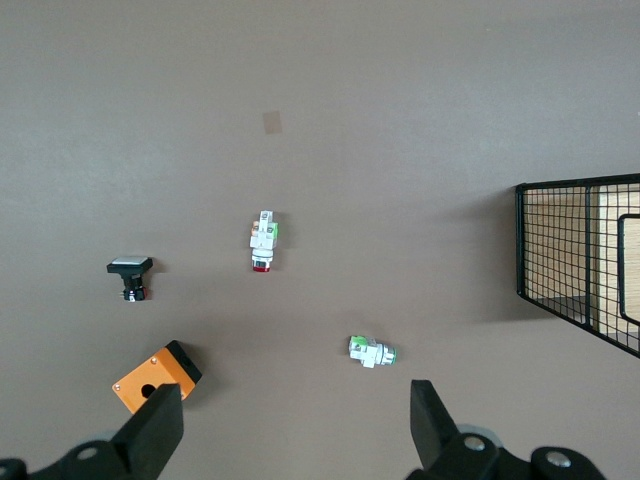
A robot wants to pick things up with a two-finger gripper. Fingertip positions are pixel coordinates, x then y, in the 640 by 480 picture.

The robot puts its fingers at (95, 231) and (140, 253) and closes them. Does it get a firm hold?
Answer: No

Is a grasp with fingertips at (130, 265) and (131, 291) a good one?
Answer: No

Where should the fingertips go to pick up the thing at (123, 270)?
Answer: [[131, 303], [133, 252]]

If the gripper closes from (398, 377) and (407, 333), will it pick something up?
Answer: No

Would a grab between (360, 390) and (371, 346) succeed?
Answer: No

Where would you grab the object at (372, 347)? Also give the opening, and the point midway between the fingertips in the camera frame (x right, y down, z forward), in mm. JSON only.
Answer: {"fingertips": [[369, 323], [373, 371]], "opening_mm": 72, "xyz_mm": [69, 148, 555]}

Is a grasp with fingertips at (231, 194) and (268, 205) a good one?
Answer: No

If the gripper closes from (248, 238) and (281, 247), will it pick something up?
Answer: Yes

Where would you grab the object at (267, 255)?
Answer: [[247, 237], [284, 243]]

